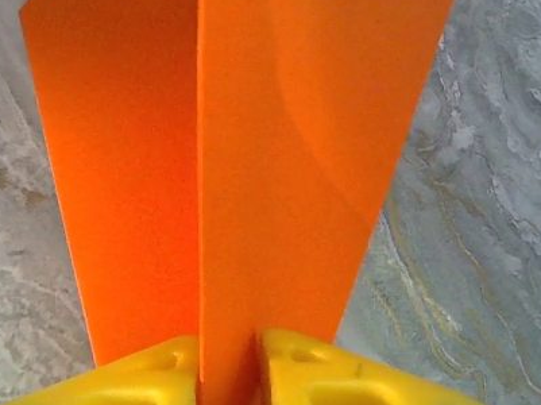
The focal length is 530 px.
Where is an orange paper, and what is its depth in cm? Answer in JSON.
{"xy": [232, 39], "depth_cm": 9.2}
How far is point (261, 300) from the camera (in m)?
0.091
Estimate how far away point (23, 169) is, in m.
0.113
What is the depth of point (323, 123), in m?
0.115
